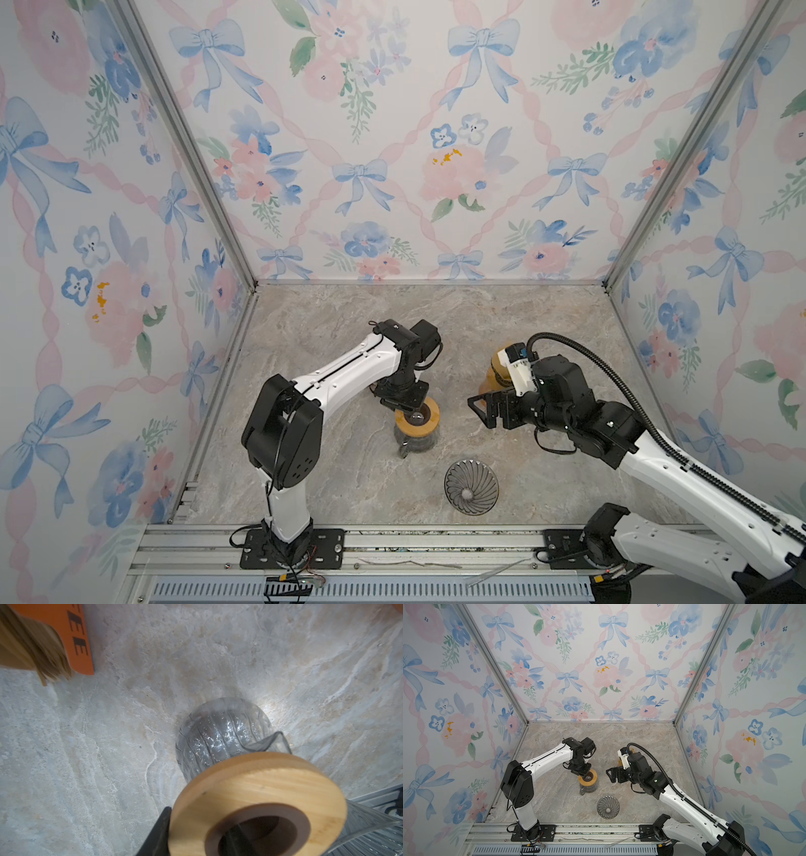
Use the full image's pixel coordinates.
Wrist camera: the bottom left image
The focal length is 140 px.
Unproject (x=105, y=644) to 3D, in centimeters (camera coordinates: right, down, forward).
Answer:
(-8.5, -7.6, 12.9)

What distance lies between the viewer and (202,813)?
68mm

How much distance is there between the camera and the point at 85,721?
0.520 ft

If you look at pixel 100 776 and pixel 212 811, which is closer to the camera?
pixel 212 811

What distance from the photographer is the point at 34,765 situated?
0.585ft

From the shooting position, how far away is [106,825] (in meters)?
0.237

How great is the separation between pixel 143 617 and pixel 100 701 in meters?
0.089

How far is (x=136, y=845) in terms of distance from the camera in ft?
0.878

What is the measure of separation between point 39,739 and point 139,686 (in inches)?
5.40

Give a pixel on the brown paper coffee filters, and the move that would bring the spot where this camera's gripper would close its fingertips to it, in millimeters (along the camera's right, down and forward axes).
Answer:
(32, 646), offset (-100, -101, -8)

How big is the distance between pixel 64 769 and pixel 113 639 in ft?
0.551

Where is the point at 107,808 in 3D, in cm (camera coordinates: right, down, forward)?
(-14.2, 10.9, 21.9)

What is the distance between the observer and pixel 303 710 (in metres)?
0.168

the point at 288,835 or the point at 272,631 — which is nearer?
the point at 288,835

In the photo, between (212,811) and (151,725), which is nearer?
(212,811)

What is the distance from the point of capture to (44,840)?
245 mm

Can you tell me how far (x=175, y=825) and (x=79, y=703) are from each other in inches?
6.19

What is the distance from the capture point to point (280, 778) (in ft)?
0.201
